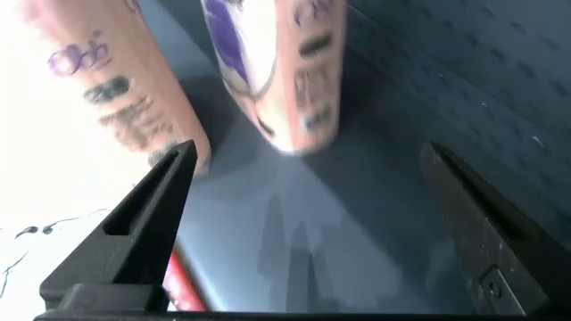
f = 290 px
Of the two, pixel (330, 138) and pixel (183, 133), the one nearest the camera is pixel (183, 133).
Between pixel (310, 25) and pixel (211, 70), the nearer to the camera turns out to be pixel (310, 25).
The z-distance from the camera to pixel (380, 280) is 23.0 centimetres.
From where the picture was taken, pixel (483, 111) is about 26.5 centimetres away.
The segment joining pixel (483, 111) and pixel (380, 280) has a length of 17.8 centimetres.
